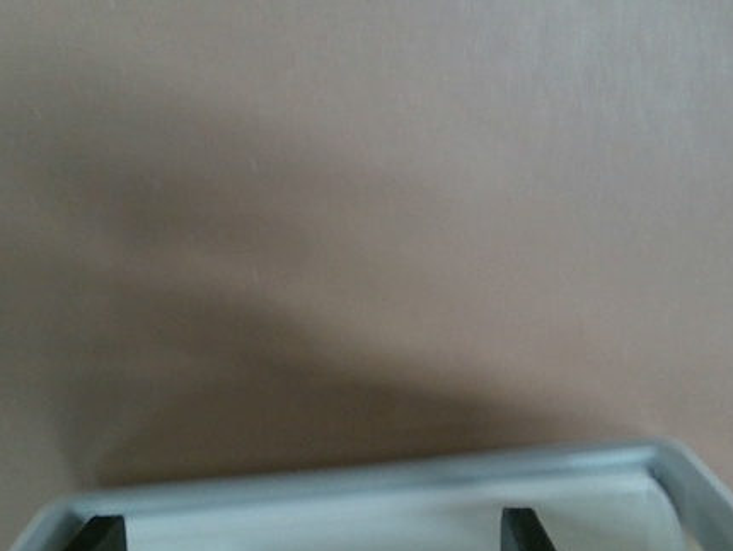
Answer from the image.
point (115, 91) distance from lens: 25.7 cm.
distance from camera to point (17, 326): 28.7 cm.
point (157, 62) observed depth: 25.3 cm.
